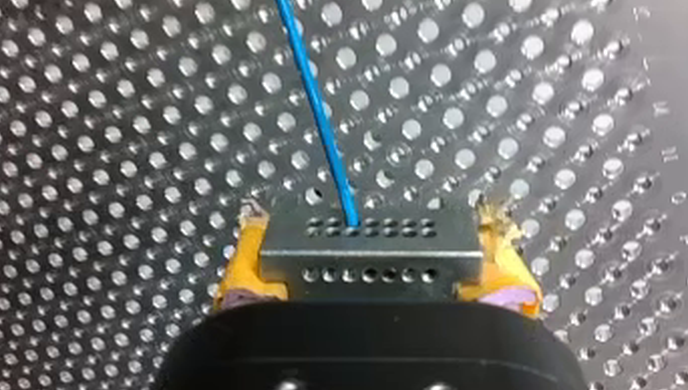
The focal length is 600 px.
Prompt: Tell me if the surface at [644, 41] is farther away than the surface at [318, 15].
Response: no

Prompt: From the camera, how far is the surface at [49, 157], in cm?
Response: 35.5

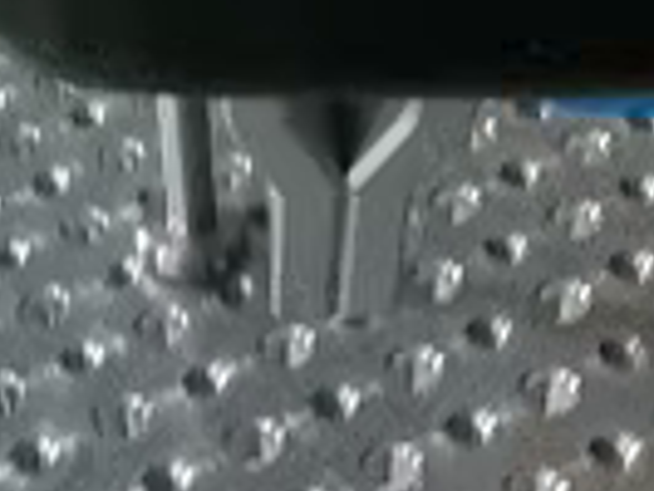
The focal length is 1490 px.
Prompt: Tell me if the surface at [538, 473] is farther away than the surface at [36, 130].
Response: no

Prompt: From the camera, how far is the surface at [154, 287], in cm?
Response: 24.2

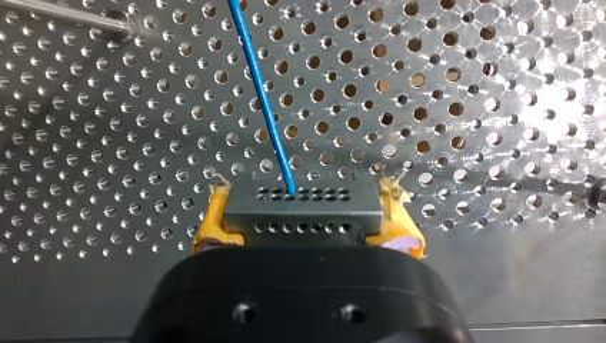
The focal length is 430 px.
Prompt: Tell me if the surface at [42, 183] is farther away than the surface at [570, 232].
Response: yes

Prompt: From the camera, how far is the surface at [383, 155], in cm?
Response: 26.6

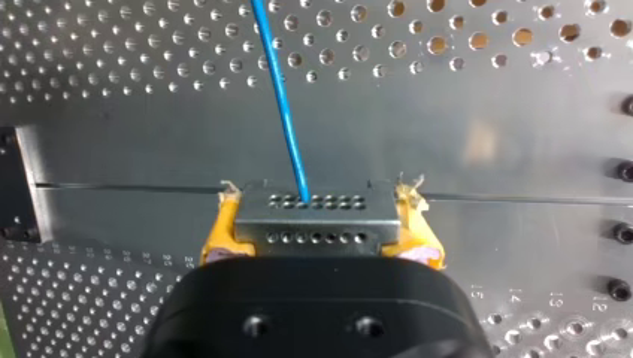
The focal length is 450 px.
Prompt: Tell me if the flat metal connector at [314, 220] is farther away than the surface at [166, 129].
Response: no

Prompt: From the camera, how far is the surface at [591, 45], in cm?
Response: 20.4

